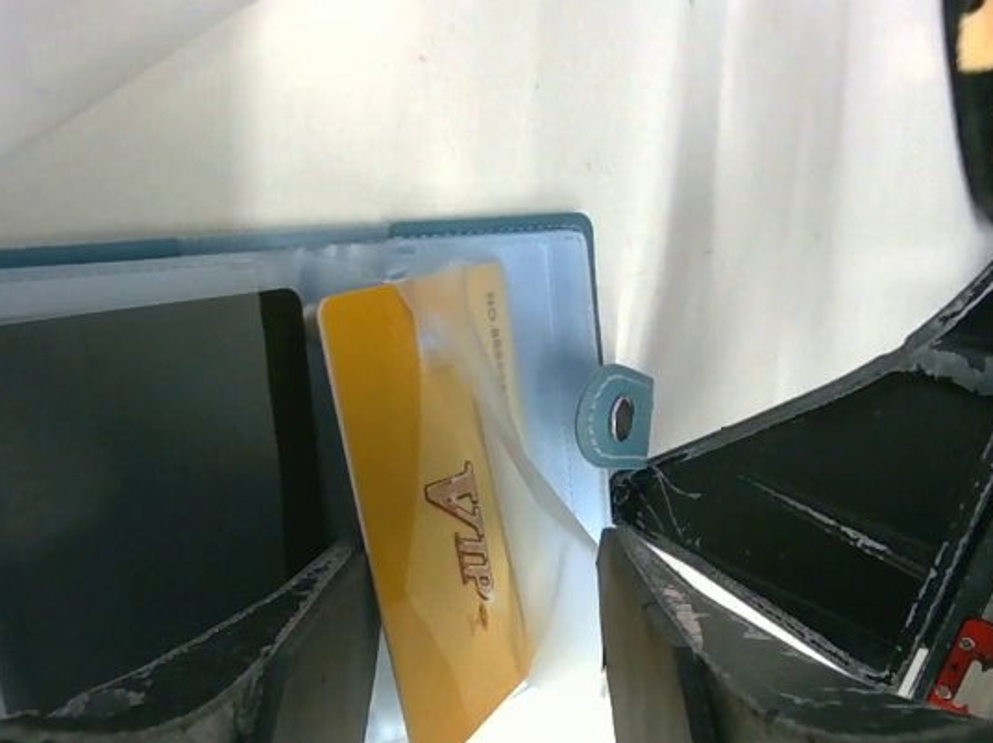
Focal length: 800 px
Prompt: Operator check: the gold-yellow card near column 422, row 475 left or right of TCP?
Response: left

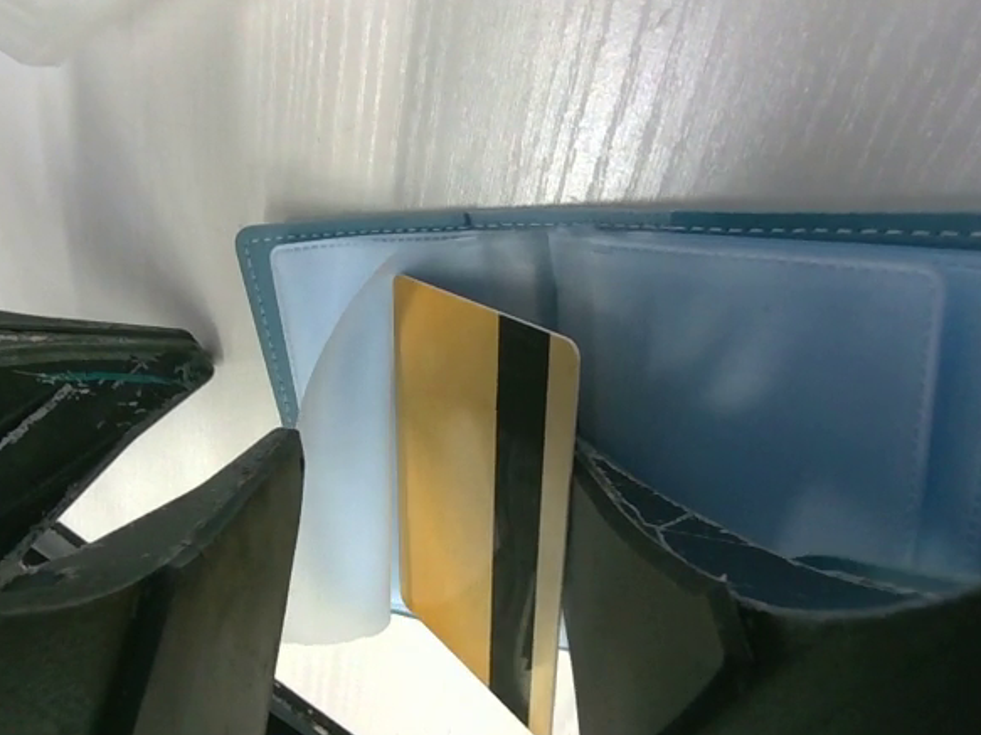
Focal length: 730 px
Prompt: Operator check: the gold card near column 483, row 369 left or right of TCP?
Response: right

